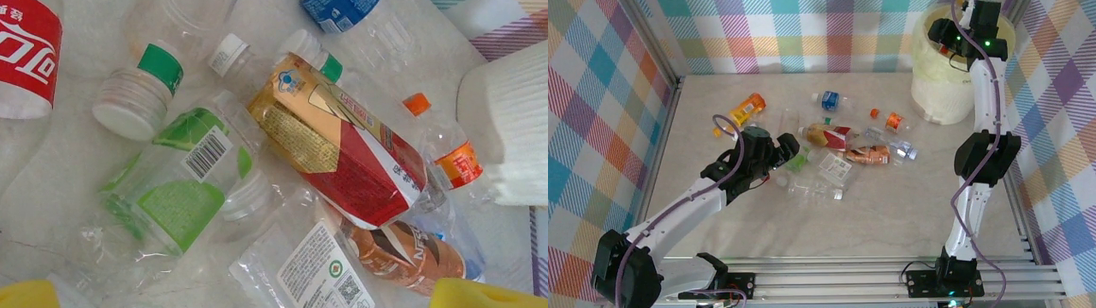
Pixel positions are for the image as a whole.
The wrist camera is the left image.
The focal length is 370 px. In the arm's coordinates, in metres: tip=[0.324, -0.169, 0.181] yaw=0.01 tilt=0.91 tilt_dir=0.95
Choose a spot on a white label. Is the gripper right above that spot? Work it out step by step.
White label: pixel (322, 285)
Going straight down, the gripper lands at: (97, 275)
Offset right in the image ≈ 0.152 m
Offset up in the image ≈ -0.015 m
Image right, in the arm's axes = (cos(yaw), sin(yaw)) = (cos(0.01), sin(0.01)) = (1.000, 0.010)
Image up, in the arm's axes = (-sin(yaw), cos(yaw)) = (-0.010, 1.000)
Move = offset right * image right + offset up * image up = 0.152 * (1.000, 0.010) + (-0.015) * (-0.010, 1.000) = (0.152, -0.013) m
Goal = tip + move = (0.324, -0.169) + (0.152, -0.013) = (0.476, -0.182) m
Distance to move = sqrt(0.152^2 + (-0.013)^2) = 0.153 m
Lined up (within 0.02 m)? 0.153 >= 0.02, so no
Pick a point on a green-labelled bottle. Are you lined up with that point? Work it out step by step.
Green-labelled bottle: pixel (180, 185)
Going straight down, the gripper lands at: (97, 275)
Offset right in the image ≈ 0.034 m
Offset up in the image ≈ 0.046 m
Image right, in the arm's axes = (cos(yaw), sin(yaw)) = (cos(0.01), sin(0.01)) = (1.000, 0.010)
Image up, in the arm's axes = (-sin(yaw), cos(yaw)) = (-0.010, 1.000)
Move = offset right * image right + offset up * image up = 0.034 * (1.000, 0.010) + 0.046 * (-0.010, 1.000) = (0.034, 0.046) m
Goal = tip + move = (0.324, -0.169) + (0.034, 0.046) = (0.358, -0.123) m
Distance to move = sqrt(0.034^2 + 0.046^2) = 0.057 m
Lined up (within 0.02 m)? 0.057 >= 0.02, so no
